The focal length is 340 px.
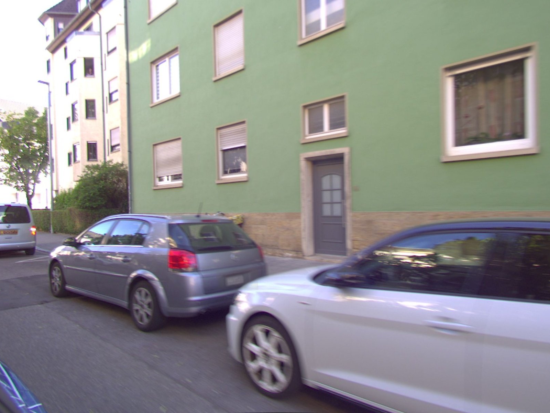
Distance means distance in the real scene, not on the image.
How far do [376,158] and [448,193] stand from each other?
151cm

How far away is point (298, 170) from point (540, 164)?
15.2ft

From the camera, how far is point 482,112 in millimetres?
5954

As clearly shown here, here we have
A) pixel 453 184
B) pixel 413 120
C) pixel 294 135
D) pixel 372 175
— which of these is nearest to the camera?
pixel 453 184

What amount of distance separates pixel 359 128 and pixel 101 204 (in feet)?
44.7

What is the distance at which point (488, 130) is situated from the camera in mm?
5908

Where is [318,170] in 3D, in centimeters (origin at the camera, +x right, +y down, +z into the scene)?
(102, -81, 808)

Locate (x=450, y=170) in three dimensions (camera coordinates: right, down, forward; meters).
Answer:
(3.06, -0.61, 5.94)

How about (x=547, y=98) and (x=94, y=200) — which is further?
(x=94, y=200)

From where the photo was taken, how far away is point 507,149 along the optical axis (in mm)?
5336

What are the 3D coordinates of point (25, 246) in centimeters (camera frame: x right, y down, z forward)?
(-840, 132, 1164)

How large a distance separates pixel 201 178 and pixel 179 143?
1.79 meters

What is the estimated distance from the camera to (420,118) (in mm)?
6274

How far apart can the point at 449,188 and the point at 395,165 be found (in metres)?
1.06

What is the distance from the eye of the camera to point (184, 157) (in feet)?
37.0

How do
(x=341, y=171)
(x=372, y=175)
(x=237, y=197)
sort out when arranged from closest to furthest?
(x=372, y=175) → (x=341, y=171) → (x=237, y=197)

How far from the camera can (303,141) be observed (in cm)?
798

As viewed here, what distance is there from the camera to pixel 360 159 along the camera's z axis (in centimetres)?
708

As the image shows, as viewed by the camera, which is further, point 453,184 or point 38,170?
point 38,170

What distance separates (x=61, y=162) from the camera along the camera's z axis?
28.4 meters

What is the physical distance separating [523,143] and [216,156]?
749 cm

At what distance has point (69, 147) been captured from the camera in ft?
88.7

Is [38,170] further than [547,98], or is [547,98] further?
[38,170]
